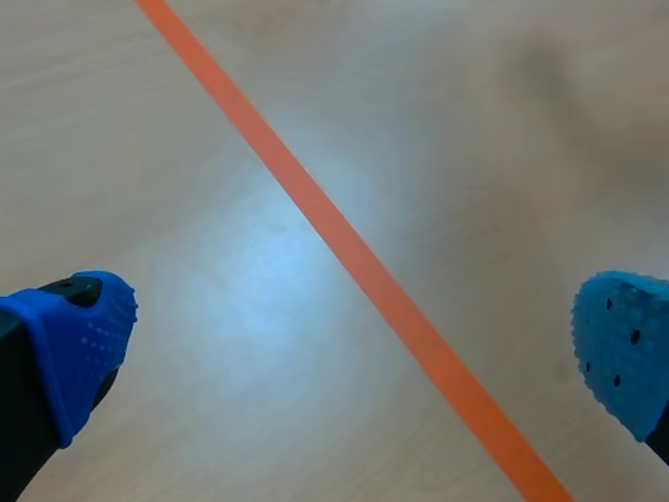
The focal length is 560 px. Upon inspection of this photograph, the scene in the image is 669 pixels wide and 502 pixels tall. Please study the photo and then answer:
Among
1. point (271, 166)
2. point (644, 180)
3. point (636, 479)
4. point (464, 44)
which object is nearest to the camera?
point (636, 479)

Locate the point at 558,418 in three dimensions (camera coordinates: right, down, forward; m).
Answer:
(0.109, 0.082, 0.275)

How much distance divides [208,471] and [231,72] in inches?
9.84

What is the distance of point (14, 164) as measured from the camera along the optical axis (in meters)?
0.31

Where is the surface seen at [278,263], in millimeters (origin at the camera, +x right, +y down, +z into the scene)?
(-30, 7, 299)

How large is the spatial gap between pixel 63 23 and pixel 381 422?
329mm

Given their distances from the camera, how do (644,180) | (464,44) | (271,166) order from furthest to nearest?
(464,44)
(644,180)
(271,166)

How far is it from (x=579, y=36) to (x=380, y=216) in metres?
0.24

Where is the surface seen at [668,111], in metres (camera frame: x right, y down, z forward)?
(0.236, -0.098, 0.407)

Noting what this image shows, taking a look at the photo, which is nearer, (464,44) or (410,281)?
(410,281)

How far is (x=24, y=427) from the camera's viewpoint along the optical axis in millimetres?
81

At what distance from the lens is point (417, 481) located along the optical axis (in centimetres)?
25.0

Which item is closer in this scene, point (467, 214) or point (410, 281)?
point (410, 281)

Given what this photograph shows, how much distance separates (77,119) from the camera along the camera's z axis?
33.1 cm

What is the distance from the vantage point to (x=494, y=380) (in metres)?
0.28

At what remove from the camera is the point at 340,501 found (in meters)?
0.24

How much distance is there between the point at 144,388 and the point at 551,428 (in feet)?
0.64

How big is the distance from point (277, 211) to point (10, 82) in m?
0.19

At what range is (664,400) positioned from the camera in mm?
89

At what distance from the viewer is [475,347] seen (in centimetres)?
28.9

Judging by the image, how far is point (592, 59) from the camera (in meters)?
0.43

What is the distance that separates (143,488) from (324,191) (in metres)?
0.18

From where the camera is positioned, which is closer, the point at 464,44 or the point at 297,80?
the point at 297,80
